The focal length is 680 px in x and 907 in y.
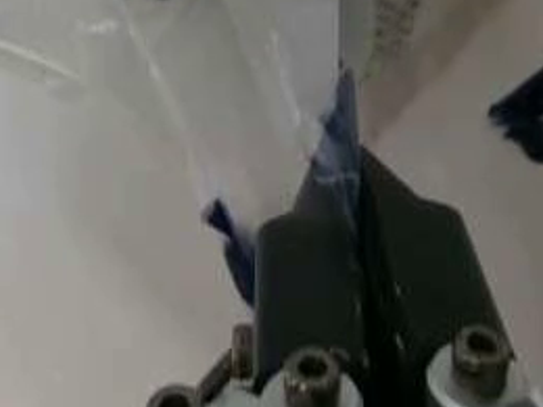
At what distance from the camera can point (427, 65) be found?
1.212 ft

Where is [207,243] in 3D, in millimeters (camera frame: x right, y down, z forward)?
(-47, 22, 508)

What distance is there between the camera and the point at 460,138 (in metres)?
0.389

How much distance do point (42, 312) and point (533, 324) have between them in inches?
16.72

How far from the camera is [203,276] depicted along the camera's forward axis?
525mm

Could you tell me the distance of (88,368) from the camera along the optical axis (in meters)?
0.644

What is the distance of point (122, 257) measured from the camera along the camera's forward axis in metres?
0.551

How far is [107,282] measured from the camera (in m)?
0.572

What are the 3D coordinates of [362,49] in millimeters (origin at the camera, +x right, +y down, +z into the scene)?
(50, -64, 371)

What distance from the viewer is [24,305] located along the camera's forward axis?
24.94 inches

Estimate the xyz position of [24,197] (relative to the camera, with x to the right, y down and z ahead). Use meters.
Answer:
(-0.204, -0.004, 0.560)

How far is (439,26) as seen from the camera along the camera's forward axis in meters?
0.354

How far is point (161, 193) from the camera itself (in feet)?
1.640
